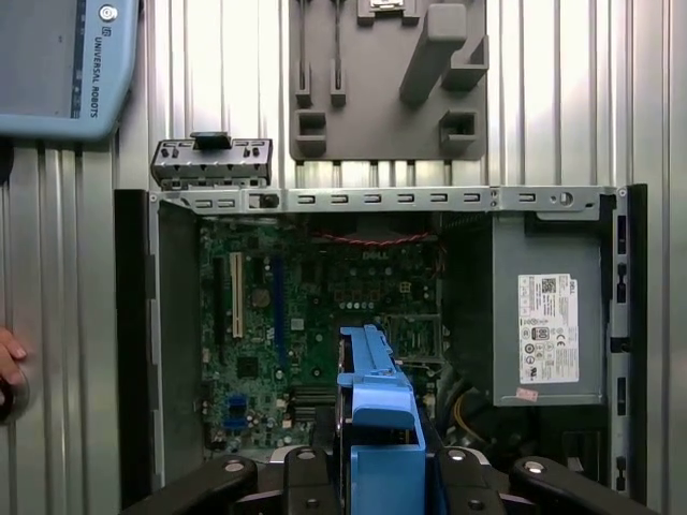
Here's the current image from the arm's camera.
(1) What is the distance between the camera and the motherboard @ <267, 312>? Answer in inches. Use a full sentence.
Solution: The motherboard @ <267, 312> sits 17.3 inches from the camera.
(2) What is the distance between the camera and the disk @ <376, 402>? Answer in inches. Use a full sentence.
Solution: The disk @ <376, 402> sits 4.8 inches from the camera.
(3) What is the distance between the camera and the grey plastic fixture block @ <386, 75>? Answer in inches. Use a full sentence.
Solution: The grey plastic fixture block @ <386, 75> sits 17.5 inches from the camera.
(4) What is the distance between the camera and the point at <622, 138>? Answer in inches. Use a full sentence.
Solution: The point at <622, 138> sits 18.1 inches from the camera.
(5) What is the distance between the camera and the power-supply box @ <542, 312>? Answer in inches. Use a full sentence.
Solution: The power-supply box @ <542, 312> sits 11.8 inches from the camera.
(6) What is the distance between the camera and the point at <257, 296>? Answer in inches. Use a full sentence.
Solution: The point at <257, 296> sits 17.0 inches from the camera.
